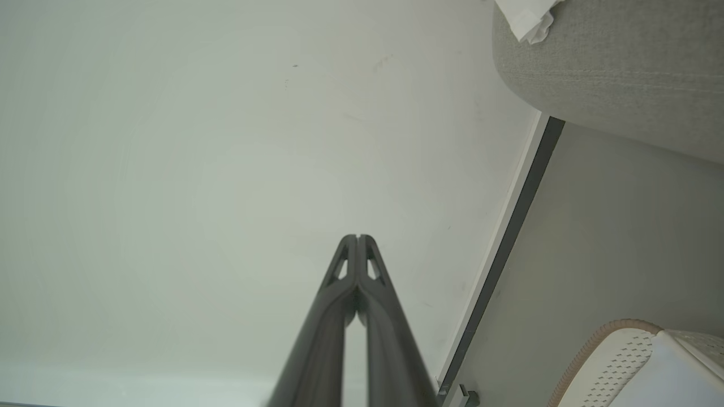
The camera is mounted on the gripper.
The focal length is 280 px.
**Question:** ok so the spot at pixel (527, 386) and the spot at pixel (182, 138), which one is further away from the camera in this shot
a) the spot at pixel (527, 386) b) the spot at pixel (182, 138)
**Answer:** a

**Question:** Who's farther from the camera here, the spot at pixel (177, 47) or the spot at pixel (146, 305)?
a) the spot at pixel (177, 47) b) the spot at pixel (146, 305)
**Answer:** b

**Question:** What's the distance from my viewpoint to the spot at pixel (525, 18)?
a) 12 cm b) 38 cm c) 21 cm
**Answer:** c

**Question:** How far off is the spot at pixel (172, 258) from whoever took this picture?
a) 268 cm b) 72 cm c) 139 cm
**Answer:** b

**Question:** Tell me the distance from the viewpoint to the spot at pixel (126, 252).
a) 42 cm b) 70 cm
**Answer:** b

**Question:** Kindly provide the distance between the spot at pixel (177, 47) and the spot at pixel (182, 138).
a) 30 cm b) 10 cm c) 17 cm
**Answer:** c

